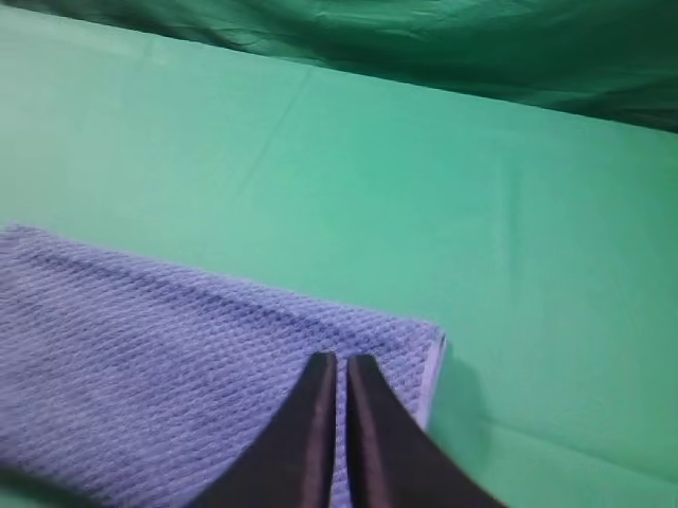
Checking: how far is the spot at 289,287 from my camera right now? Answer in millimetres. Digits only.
543
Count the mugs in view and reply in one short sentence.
There are no mugs in view.
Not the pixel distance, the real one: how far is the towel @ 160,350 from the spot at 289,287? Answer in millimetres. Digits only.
119
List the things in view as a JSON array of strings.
["lavender cloth", "green surface", "dark gripper fingers"]
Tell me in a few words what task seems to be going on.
Folding or handling a cloth
